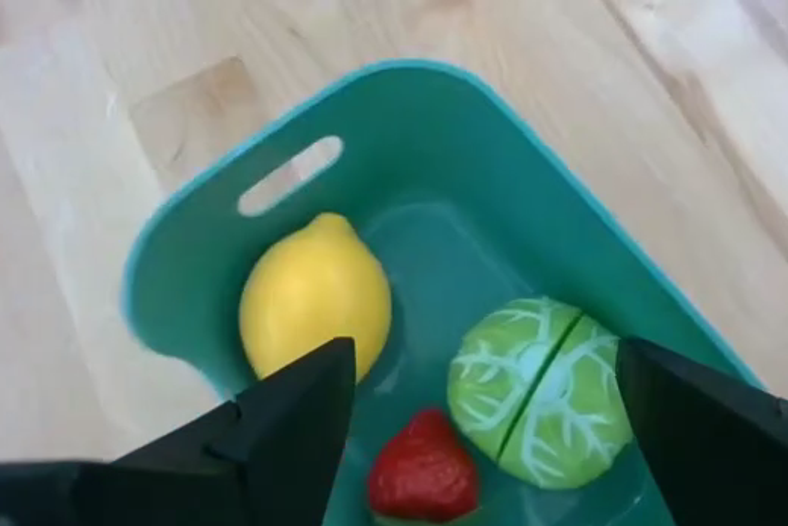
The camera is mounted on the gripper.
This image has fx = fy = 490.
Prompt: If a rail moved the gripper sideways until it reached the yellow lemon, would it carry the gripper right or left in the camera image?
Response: Left.

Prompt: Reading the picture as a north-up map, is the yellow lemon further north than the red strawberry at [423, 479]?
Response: Yes.

